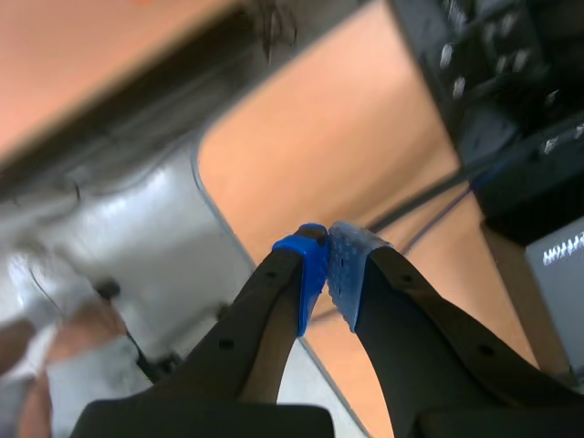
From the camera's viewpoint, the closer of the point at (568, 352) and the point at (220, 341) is the point at (220, 341).
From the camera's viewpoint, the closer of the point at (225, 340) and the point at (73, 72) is the point at (225, 340).
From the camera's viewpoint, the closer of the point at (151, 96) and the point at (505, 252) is the point at (505, 252).
